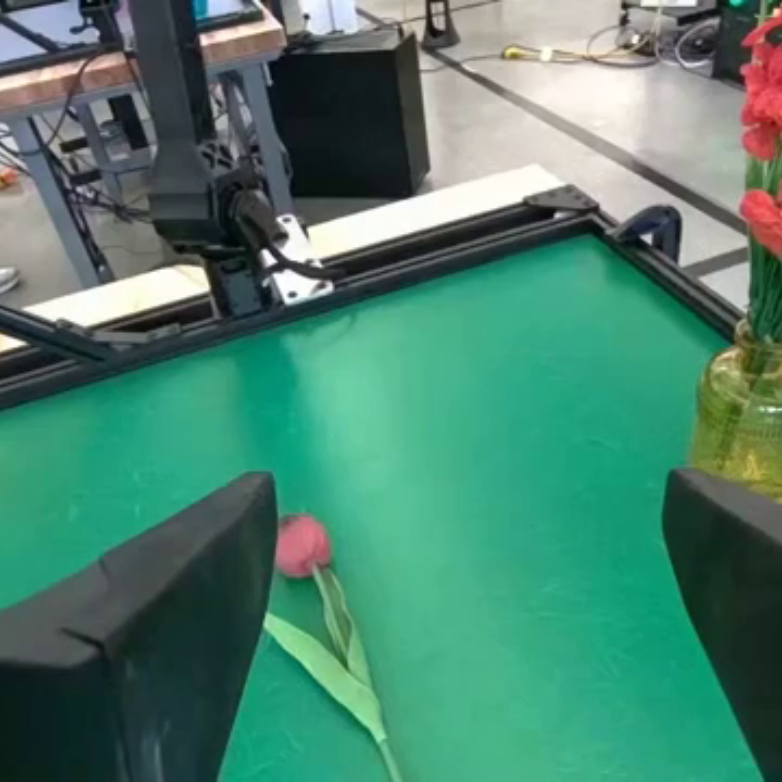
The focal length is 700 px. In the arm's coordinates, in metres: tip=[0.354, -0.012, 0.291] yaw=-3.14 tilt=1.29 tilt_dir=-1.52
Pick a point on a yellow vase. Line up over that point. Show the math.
Yellow vase: pixel (759, 383)
Going straight down, the gripper lands: below the picture
Gap right in the picture ~ 0.165 m
Gap up in the picture ~ 0.243 m
Picture right, in the arm's axes = (cos(yaw), sin(yaw)) = (cos(-3.14), sin(-3.14)) = (-1.000, -0.002)
Picture up, in the arm's axes = (-sin(yaw), cos(yaw)) = (0.002, -1.000)
Move = gap right * picture right + gap up * picture up = 0.165 * (-1.000, -0.002) + 0.243 * (0.002, -1.000) = (-0.165, -0.243) m
Goal = tip + move = (0.354, -0.012) + (-0.165, -0.243) = (0.189, -0.255) m
Distance to move = sqrt((-0.165)**2 + (-0.243)**2) = 0.294 m
Lined up already (within 0.02 m)? 0.294 >= 0.02, so no
